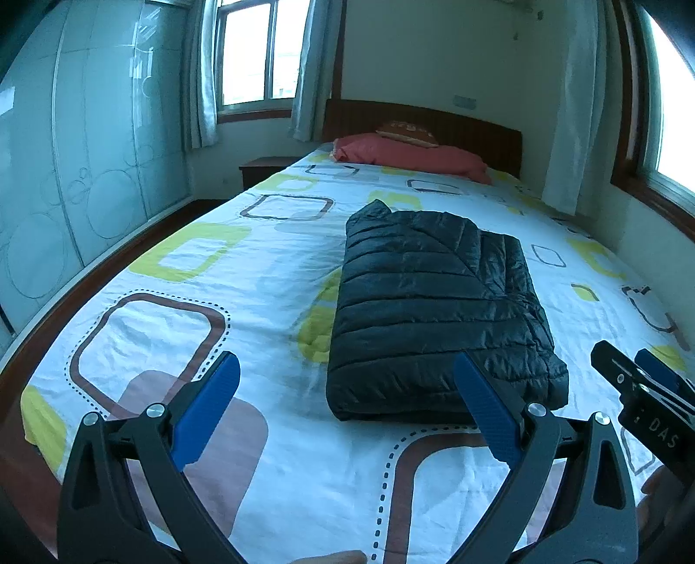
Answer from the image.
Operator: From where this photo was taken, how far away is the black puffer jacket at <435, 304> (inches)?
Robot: Looks like 10.2 inches.
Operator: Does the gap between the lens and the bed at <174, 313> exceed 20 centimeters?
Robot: yes
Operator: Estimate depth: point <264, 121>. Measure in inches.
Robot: Somewhere near 70.5 inches.
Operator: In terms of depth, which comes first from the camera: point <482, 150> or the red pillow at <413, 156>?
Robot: Closer: the red pillow at <413, 156>
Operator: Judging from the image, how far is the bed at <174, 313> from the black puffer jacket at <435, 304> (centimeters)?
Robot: 36.0 centimeters
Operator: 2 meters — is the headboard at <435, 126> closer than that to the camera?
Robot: yes
